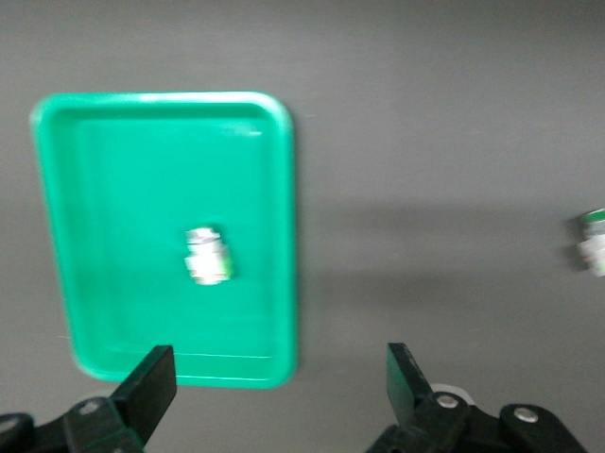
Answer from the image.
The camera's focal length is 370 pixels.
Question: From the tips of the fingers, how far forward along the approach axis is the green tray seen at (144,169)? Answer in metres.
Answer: around 0.251 m

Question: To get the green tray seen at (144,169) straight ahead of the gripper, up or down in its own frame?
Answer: up

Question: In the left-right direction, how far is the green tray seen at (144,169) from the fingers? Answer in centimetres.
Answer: 16.9 cm left

